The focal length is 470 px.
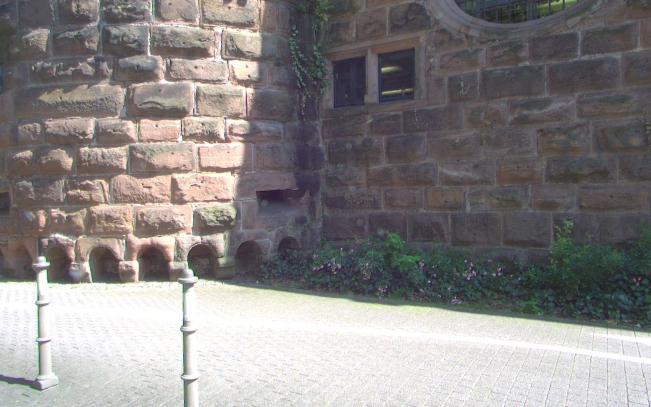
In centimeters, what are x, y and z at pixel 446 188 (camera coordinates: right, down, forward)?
(183, -22, 710)

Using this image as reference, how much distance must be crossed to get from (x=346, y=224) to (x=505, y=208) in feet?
8.28

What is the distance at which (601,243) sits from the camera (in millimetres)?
6146

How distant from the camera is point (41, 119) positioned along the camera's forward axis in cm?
680

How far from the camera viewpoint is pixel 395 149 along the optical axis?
7372mm

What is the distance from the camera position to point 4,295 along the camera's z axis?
19.7 ft

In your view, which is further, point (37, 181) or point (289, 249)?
point (289, 249)

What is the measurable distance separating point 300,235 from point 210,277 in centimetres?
159

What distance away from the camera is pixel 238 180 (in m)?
7.08

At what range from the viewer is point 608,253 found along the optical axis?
499 cm

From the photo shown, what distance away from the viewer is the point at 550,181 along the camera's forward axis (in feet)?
21.0

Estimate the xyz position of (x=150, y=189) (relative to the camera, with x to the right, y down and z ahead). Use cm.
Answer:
(-255, -20, 670)

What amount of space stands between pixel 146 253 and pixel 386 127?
4.23 meters

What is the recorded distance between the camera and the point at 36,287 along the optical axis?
652 cm

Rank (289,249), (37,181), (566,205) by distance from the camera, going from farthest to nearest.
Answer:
(289,249) > (37,181) > (566,205)

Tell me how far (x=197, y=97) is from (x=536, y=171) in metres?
4.93

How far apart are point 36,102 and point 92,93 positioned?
94 cm

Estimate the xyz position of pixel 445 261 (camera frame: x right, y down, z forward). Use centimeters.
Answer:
(168, 79, 661)

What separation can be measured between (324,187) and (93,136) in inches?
146

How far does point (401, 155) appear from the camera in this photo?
736 centimetres

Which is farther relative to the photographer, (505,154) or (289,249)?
(289,249)

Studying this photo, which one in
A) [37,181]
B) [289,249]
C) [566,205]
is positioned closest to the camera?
[566,205]

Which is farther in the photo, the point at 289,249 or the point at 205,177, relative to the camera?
the point at 289,249
